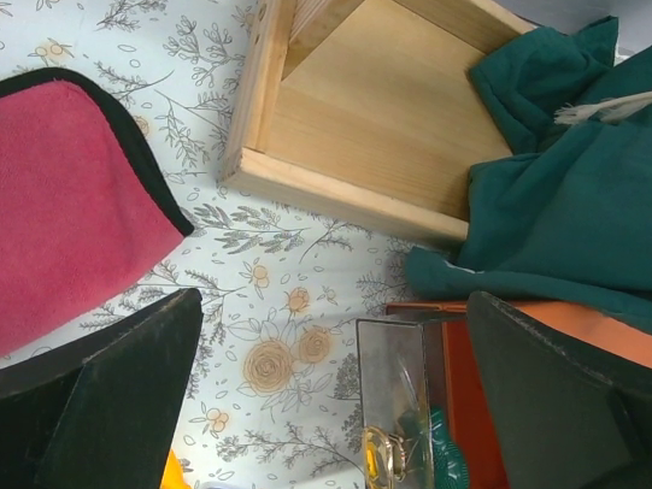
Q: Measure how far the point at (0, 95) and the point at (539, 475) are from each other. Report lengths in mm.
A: 338 mm
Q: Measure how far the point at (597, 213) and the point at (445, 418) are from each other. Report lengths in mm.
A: 177 mm
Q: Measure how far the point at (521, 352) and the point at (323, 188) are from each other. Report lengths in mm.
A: 243 mm
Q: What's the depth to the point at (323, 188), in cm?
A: 33.5 cm
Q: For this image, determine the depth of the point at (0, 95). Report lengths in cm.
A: 28.8 cm
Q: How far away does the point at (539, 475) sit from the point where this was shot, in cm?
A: 9.6 cm
